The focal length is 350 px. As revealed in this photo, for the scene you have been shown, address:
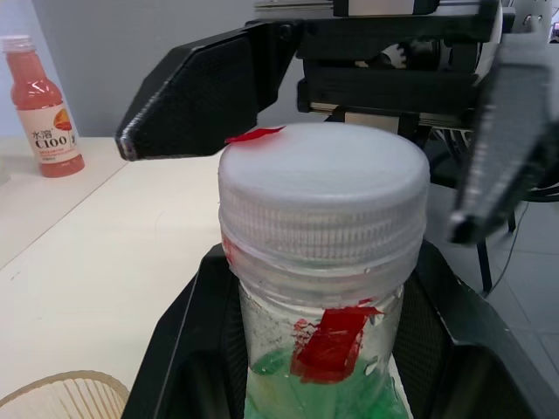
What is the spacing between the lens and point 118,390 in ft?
0.45

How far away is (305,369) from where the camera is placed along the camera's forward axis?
0.205ft

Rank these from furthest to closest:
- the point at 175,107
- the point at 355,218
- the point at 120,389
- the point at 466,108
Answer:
the point at 120,389, the point at 466,108, the point at 175,107, the point at 355,218

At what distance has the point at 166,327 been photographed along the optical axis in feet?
0.19

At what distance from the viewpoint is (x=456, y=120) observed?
0.10 meters

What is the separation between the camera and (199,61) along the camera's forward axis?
3.00 inches

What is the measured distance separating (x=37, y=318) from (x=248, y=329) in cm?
29.9

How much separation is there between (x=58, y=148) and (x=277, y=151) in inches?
21.70

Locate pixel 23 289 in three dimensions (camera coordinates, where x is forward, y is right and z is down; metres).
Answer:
(0.312, -0.236, 0.075)

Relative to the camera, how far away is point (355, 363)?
6.2 centimetres

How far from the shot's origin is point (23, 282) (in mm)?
321

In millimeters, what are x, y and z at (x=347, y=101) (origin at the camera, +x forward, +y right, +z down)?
(114, 23, -35)

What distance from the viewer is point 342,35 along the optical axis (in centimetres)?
10.1

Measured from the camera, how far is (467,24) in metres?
0.09

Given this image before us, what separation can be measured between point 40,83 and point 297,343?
0.58 meters

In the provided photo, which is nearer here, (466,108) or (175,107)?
(175,107)

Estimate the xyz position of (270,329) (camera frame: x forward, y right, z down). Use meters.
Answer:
(0.062, -0.001, 0.022)

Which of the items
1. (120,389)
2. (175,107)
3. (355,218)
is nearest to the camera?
(355,218)

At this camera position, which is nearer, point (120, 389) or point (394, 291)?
point (394, 291)

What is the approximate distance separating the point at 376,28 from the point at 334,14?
0.56 inches

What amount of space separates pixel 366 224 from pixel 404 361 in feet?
0.11

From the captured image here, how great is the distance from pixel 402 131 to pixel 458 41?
2.9 cm

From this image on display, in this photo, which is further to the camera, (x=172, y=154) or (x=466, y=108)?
(x=466, y=108)
